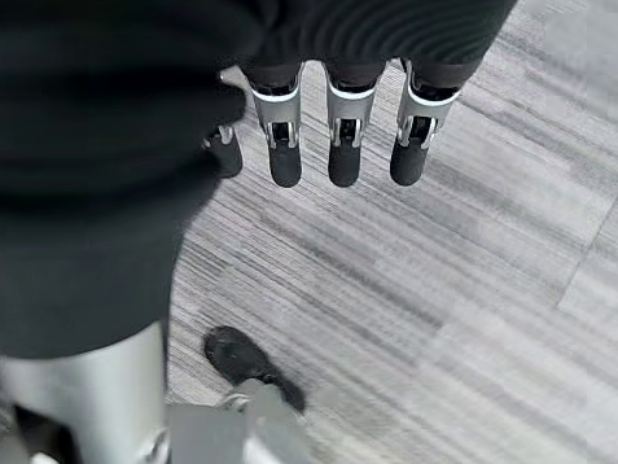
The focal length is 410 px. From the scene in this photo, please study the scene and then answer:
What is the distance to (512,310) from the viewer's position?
59.8cm

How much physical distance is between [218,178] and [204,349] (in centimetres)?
58.8

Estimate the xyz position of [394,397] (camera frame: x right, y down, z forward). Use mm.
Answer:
(126, 244, 588)

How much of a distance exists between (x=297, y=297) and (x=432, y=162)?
0.965 feet

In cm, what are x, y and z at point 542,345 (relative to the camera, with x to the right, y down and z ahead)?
(34.1, 16.6, 58.7)

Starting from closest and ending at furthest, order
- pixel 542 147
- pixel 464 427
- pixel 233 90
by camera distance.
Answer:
pixel 233 90, pixel 464 427, pixel 542 147

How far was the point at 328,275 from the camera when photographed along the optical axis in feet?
2.053

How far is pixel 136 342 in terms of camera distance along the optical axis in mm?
64

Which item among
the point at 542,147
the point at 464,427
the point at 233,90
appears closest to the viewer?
the point at 233,90

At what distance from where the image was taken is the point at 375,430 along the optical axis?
22.94 inches

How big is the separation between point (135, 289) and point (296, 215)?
23.08 inches

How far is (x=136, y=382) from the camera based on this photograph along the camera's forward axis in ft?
0.219

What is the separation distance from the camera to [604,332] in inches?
23.08

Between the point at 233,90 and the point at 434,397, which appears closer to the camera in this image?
the point at 233,90

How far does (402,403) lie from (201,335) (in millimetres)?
319

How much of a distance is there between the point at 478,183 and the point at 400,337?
26.3cm

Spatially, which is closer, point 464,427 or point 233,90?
point 233,90

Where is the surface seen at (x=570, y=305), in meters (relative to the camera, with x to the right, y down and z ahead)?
(0.386, 0.108, 0.595)

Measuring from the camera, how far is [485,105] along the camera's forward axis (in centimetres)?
64.9

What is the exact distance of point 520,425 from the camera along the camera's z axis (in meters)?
0.570

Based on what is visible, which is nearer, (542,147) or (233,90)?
(233,90)

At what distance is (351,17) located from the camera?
0.074 meters
